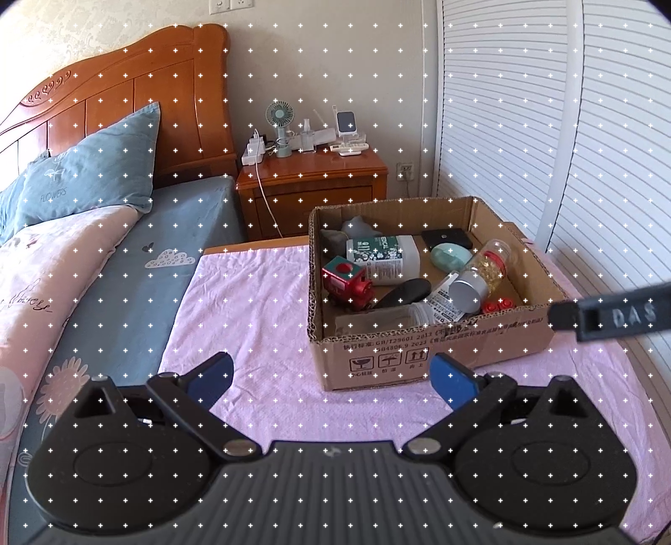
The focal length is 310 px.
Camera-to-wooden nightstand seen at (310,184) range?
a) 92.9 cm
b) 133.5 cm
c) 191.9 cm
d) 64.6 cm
a
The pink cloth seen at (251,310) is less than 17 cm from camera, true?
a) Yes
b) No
b
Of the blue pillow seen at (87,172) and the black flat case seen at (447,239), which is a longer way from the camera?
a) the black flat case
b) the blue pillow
b
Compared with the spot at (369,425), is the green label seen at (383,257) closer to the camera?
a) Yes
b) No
b
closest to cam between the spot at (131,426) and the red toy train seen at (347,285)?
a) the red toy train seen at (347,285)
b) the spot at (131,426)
b
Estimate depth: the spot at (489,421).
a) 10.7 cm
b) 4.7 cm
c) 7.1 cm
c
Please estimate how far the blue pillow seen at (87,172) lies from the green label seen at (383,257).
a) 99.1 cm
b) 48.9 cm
a
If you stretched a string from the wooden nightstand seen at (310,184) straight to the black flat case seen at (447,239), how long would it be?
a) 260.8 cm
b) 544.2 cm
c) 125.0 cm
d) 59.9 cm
d
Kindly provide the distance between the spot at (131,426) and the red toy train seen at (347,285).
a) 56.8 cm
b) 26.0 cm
b
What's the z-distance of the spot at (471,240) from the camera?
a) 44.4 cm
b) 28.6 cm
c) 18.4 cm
a
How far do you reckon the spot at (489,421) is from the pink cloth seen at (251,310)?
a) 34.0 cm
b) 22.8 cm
a
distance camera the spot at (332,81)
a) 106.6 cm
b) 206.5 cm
a
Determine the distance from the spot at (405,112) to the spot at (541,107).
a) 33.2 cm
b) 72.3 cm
b
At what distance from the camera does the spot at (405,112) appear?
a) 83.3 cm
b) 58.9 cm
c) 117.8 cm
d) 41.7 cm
c
